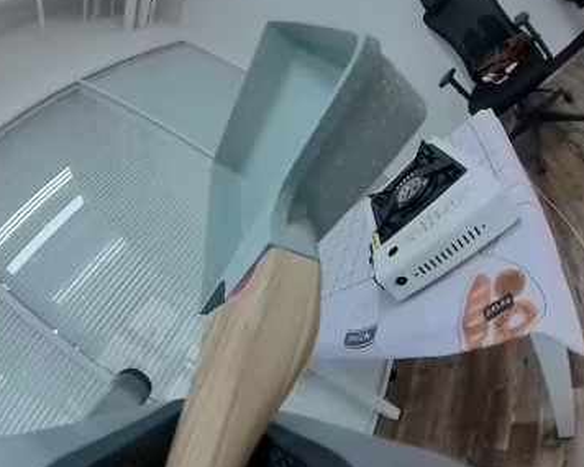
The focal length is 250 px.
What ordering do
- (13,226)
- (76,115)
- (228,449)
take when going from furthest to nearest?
(76,115)
(13,226)
(228,449)

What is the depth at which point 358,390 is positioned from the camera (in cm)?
97.3

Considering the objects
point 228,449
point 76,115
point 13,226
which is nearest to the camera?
point 228,449

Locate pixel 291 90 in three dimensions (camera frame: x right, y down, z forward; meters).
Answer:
(0.004, -0.120, 0.209)

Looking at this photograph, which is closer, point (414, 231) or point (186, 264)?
point (414, 231)

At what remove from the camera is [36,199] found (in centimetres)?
68.1

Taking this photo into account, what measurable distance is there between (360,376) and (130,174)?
1427mm

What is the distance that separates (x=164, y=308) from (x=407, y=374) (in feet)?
4.036

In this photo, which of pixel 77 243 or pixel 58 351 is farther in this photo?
pixel 77 243

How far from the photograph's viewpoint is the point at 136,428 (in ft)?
0.167

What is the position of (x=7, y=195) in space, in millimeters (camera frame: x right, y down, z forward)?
(-1124, -236, 611)

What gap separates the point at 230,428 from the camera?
2.26 inches

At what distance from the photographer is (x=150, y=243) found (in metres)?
0.860

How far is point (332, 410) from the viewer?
0.939m

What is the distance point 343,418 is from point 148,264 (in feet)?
3.527

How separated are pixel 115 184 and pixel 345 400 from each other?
1407 millimetres

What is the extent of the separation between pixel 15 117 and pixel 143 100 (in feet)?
2.362

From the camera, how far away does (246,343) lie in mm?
68

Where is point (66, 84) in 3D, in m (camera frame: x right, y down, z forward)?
(-1.218, -0.986, 1.019)

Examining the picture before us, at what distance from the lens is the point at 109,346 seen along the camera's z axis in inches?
23.80

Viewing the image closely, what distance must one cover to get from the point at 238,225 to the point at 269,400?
16.9 cm

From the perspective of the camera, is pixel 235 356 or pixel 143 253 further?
pixel 143 253

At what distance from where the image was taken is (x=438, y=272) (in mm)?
437
